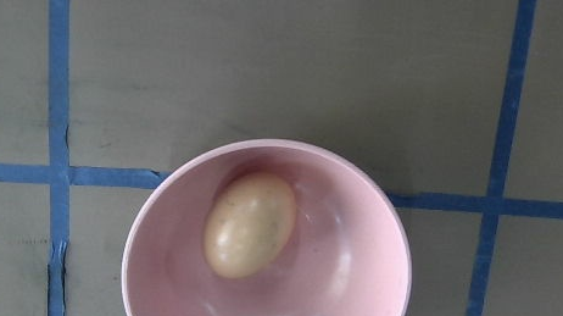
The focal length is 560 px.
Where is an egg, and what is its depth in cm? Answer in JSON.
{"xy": [250, 221], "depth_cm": 27.9}
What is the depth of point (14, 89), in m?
0.292
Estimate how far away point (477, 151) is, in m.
0.313
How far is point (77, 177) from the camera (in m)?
0.304
